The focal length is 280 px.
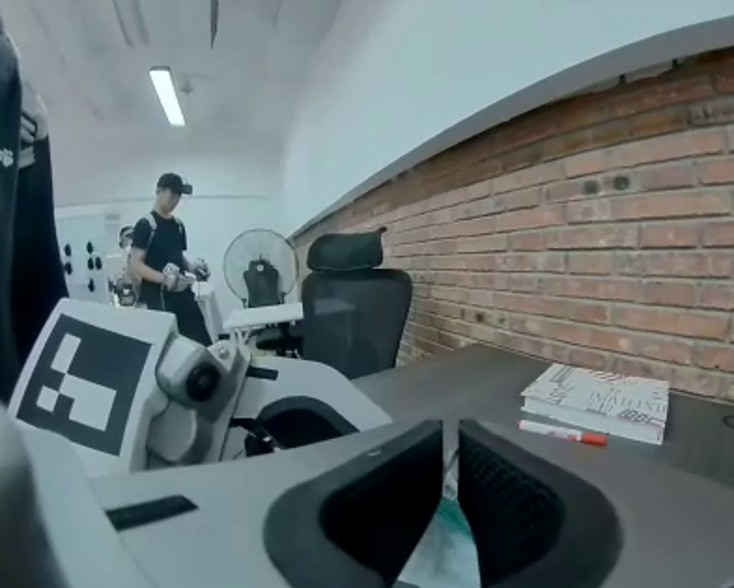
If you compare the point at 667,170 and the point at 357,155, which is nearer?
the point at 667,170

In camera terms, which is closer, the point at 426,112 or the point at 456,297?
the point at 426,112

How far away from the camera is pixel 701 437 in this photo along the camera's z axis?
20.4 cm

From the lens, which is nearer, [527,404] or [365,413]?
[365,413]

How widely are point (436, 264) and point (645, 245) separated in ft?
2.474

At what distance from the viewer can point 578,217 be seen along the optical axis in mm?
506

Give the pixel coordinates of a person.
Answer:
(159,247)

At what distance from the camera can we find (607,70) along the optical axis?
12.40 inches

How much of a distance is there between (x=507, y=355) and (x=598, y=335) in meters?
0.279

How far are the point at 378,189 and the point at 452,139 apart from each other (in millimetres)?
743

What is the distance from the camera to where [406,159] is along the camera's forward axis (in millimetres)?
1003

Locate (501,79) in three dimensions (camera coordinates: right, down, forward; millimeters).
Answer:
(284, -518, 510)

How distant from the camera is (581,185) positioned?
484 millimetres

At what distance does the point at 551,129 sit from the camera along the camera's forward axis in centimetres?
52.9

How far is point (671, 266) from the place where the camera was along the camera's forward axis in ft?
1.061

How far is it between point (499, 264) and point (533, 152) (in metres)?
0.337

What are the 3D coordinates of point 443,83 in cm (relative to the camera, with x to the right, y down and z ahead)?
(19.3, -64.4, 70.9)

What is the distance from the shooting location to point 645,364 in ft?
1.268
